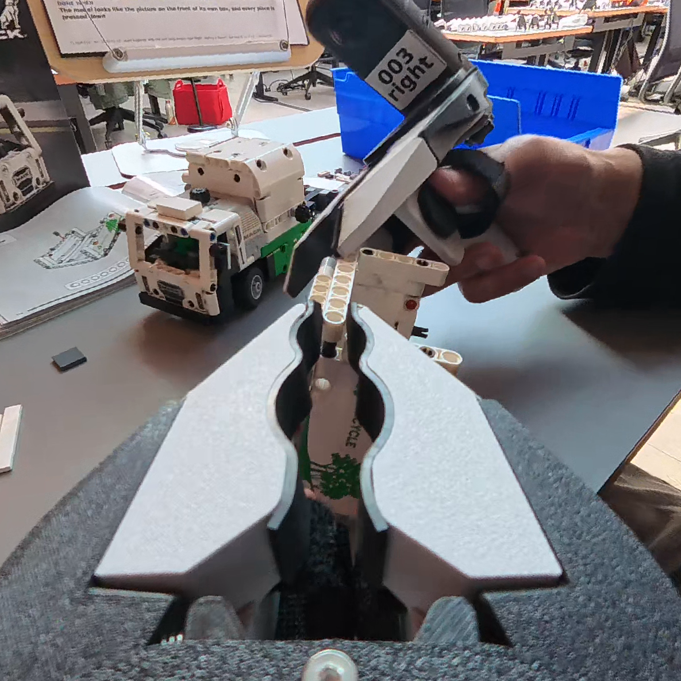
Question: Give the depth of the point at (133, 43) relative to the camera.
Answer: 515 millimeters

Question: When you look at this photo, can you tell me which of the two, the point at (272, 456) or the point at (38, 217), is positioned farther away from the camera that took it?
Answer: The point at (38, 217)

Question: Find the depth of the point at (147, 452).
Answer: 83 millimeters

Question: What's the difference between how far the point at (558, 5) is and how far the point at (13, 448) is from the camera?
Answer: 3358 millimeters

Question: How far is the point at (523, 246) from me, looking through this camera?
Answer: 282 millimeters

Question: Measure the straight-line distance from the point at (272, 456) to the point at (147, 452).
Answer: 23 millimeters

